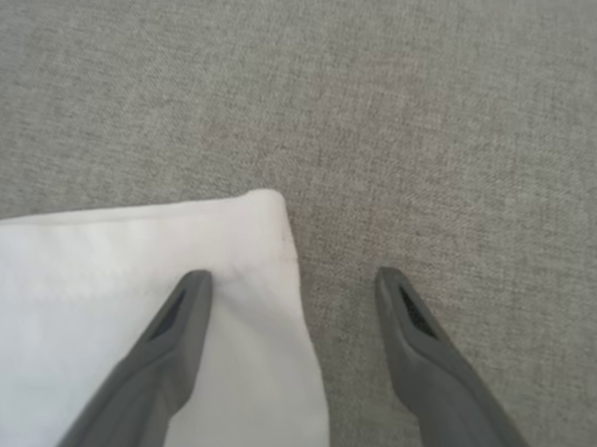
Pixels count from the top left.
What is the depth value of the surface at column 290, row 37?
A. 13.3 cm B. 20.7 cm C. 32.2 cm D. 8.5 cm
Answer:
A
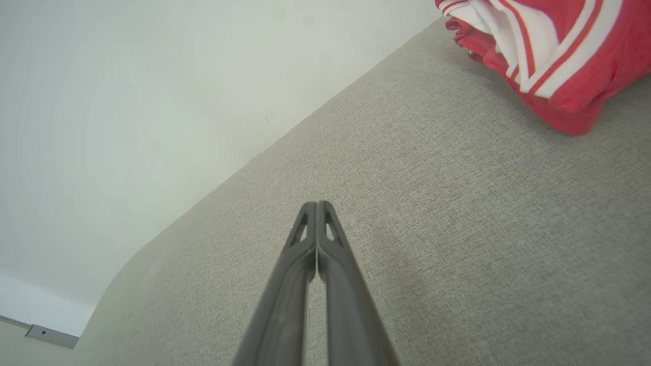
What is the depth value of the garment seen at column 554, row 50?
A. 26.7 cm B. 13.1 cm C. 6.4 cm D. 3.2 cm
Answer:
B
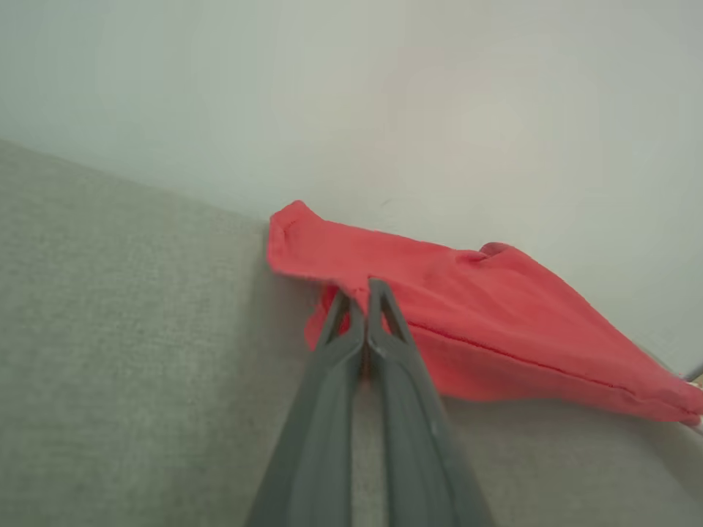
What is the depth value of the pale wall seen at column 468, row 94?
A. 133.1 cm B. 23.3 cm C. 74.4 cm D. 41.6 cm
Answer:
D
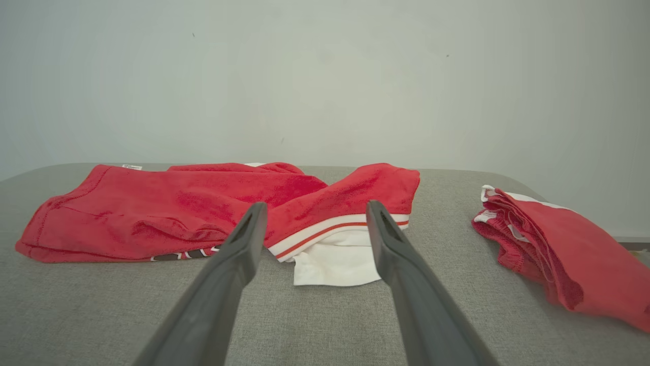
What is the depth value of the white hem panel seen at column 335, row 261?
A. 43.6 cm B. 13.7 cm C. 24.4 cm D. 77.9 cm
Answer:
C
